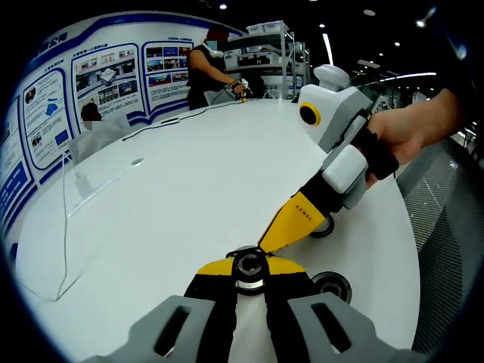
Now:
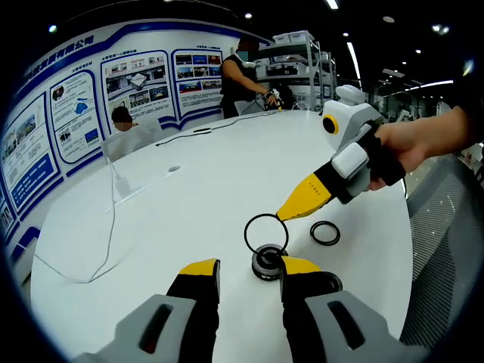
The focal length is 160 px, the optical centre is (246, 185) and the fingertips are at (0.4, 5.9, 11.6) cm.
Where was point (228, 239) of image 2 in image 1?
[199, 237]
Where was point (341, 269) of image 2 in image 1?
[336, 261]
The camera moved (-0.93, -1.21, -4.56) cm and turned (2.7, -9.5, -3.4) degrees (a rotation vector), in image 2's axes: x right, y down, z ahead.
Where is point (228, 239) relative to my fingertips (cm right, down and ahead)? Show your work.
In image 1: (199, 237)
Lens distortion: too large to triangulate
Estimated depth: about 22.1 cm
Right of the camera: about -2.7 cm
Down from the camera: about 7.8 cm
From the fingertips = (right, down, depth) - fingertips = (-2.7, 7.8, 22.1) - (0.4, 5.9, 11.6) = (-3.1, 1.9, 10.5) cm
Is that point where the fingertips would close? no
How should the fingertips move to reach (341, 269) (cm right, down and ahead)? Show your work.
In image 1: (336, 261)
Lens distortion: too large to triangulate
Estimated depth: about 15.2 cm
Right of the camera: about 11.6 cm
Down from the camera: about 10.4 cm
From the fingertips = (right, down, depth) - fingertips = (11.6, 10.4, 15.2) - (0.4, 5.9, 11.6) = (11.2, 4.5, 3.6) cm
Is that point where the fingertips would close? no
